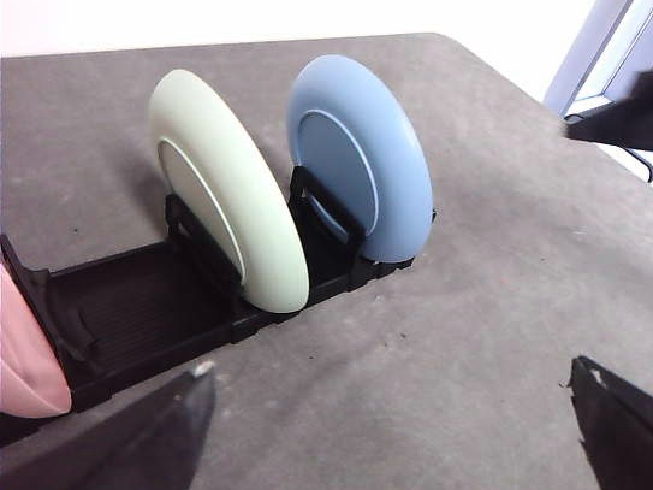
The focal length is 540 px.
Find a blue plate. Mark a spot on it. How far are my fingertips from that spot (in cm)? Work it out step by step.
Where the fingertips would meet: at (398, 376), depth ≈ 12.3 cm
Blue plate: at (351, 133), depth ≈ 42.8 cm
Forward = object depth - fingertip depth = 42.8 - 12.3 = 30.5 cm
Right of the fingertips ≈ -3.4 cm
Down from the fingertips ≈ -11.7 cm
Straight-line distance = √(forward² + right² + down²) = √(30.5² + (-3.4)² + (-11.7)²) = 32.8 cm
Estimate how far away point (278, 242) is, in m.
0.352
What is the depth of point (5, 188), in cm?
49.6
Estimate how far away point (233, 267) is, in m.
0.408
